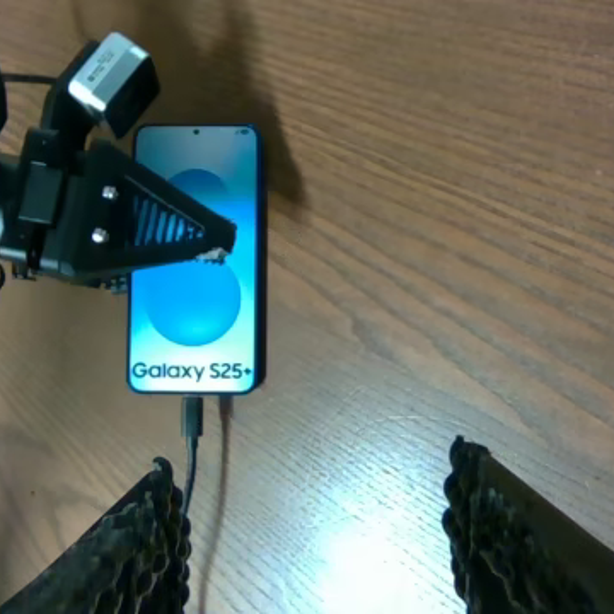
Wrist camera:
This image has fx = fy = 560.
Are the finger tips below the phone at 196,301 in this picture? yes
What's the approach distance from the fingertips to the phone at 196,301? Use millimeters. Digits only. 210
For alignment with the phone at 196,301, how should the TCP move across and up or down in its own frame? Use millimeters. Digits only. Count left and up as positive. +57, -56
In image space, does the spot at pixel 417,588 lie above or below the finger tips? below
